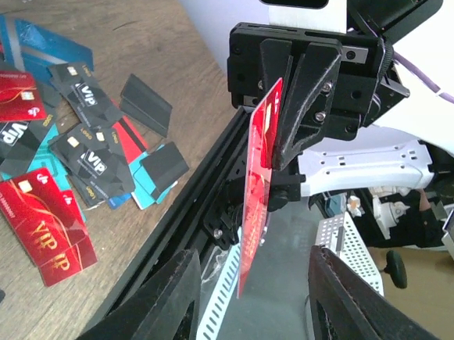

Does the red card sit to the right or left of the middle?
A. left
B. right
A
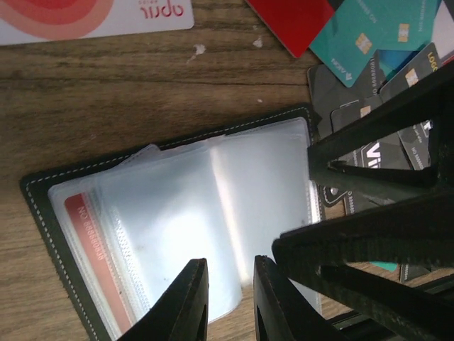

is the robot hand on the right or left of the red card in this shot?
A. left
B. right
A
